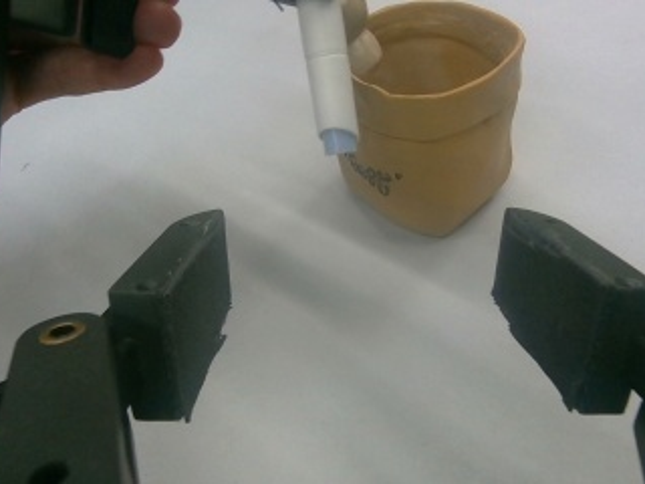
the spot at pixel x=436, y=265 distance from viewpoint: 7.7 in
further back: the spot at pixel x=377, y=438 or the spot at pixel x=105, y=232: The spot at pixel x=105, y=232
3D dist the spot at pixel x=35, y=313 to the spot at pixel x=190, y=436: 4.8 in
